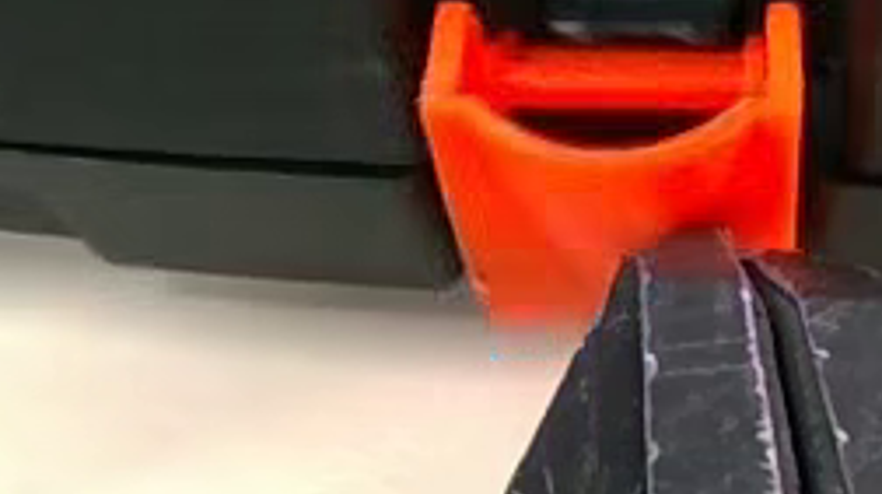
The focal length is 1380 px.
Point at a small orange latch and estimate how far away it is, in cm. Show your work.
Pixel: (544, 211)
Endpoints: (435, 160), (798, 164)
Apparent span = sqrt((798 - 435)^2 + (164 - 160)^2) = 363 px
Actual span ≈ 2.8 cm
Distance = focal length * actual span / apparent span = 1380 * 2.8 / 363 = 10.6 cm
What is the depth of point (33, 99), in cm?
11.8
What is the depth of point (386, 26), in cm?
10.5
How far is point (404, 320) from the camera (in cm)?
14.2
